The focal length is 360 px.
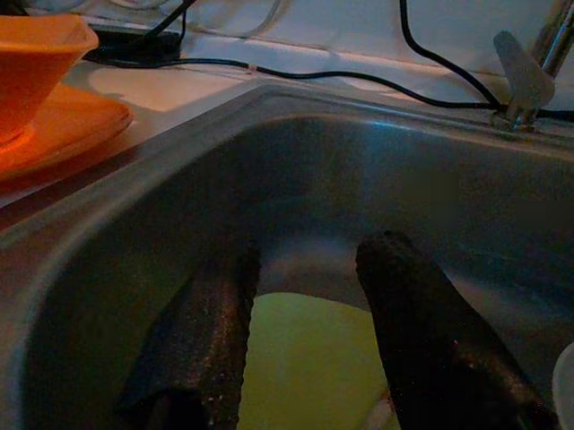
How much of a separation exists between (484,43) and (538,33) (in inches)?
1.73

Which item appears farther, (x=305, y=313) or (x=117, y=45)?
(x=117, y=45)

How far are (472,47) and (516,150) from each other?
4.79 inches

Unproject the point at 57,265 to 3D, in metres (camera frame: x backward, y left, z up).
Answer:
(-0.139, 0.089, -0.021)

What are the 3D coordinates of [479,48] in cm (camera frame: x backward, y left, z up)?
(-36.1, -19.4, 16.4)

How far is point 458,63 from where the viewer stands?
0.373 meters

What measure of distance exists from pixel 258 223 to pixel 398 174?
0.146m

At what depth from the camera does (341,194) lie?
1.218ft

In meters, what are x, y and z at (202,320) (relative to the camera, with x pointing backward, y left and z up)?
(-0.065, 0.015, -0.020)

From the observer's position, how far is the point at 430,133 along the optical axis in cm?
33.5

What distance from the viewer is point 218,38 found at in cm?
44.6

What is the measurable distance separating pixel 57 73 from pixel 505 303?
41.3 centimetres

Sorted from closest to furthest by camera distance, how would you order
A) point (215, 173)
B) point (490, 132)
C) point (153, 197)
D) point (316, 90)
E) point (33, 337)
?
point (33, 337) < point (153, 197) < point (215, 173) < point (490, 132) < point (316, 90)

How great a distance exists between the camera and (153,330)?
6.6 centimetres

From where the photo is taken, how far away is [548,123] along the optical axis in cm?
36.6

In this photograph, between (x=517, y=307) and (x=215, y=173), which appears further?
(x=517, y=307)

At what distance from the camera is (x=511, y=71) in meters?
0.305

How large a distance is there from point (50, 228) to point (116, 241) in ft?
0.092

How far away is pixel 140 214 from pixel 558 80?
41.9 centimetres

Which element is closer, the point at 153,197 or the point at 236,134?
the point at 153,197

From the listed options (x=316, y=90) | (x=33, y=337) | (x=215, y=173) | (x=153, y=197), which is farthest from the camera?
(x=316, y=90)

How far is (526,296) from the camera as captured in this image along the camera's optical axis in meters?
0.360

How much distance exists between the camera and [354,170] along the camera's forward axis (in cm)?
36.0
